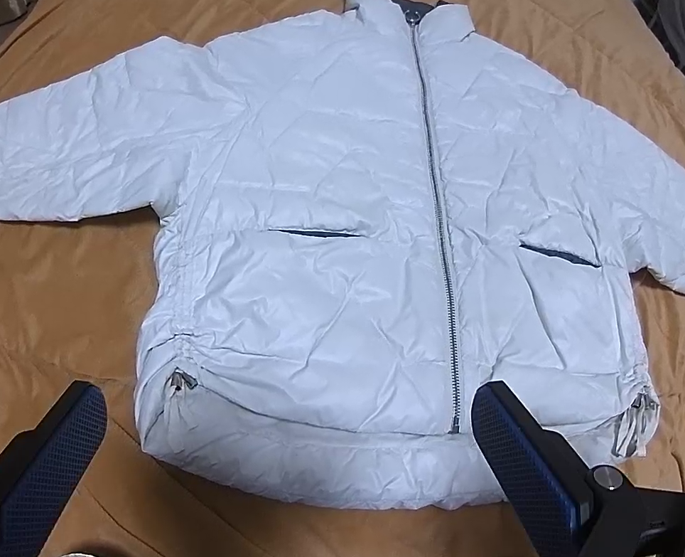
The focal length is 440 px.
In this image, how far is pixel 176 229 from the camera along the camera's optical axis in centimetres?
42.9

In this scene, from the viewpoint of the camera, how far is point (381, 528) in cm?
34.7

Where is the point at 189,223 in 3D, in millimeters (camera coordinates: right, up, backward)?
(-156, 56, -431)

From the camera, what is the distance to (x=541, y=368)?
0.418 meters

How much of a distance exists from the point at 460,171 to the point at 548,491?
0.496 meters

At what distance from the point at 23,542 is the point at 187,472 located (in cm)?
31.5

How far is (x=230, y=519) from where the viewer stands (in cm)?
33.2

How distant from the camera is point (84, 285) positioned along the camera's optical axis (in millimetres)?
409

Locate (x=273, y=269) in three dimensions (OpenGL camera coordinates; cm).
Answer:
(-6.4, 0.8, -41.3)

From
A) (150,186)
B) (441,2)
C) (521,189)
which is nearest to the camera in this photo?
(150,186)

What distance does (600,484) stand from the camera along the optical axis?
0.070 m

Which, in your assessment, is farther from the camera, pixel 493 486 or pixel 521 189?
pixel 521 189

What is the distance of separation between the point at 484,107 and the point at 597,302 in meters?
0.308

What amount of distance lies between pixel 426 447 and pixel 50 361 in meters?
0.372

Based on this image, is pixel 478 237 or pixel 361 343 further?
pixel 478 237

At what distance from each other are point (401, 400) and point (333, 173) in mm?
260

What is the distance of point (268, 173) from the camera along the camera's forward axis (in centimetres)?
47.1

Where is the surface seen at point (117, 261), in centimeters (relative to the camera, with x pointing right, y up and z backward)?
(-23.8, 1.6, -42.6)

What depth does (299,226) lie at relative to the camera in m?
0.446

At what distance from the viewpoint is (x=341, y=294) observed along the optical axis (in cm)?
41.8

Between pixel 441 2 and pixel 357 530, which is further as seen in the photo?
pixel 441 2

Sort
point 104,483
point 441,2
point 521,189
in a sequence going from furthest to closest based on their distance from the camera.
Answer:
point 441,2, point 521,189, point 104,483

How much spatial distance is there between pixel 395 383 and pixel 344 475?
9.2 centimetres
